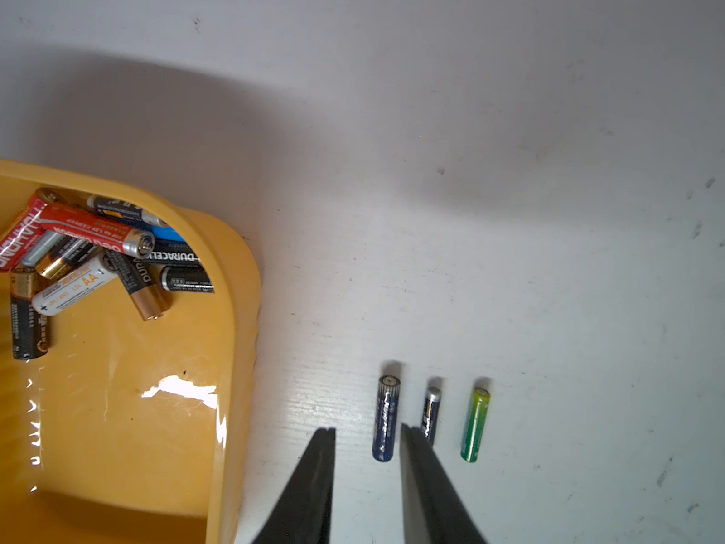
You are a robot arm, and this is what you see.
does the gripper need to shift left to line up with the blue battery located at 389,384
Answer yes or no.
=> no
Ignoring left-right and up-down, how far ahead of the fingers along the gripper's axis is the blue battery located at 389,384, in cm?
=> 7
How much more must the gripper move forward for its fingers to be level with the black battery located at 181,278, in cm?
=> 8
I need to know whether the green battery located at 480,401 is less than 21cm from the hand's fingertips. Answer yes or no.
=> yes
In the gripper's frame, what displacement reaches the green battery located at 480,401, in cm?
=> right 7, down 6, forward 7
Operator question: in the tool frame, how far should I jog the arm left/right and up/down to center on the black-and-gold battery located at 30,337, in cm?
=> left 19, down 2
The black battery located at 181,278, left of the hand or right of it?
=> left
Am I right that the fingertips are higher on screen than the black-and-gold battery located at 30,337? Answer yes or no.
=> no
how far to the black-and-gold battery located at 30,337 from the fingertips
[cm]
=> 21
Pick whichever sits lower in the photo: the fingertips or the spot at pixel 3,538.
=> the spot at pixel 3,538
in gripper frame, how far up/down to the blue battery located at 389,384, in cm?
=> down 5
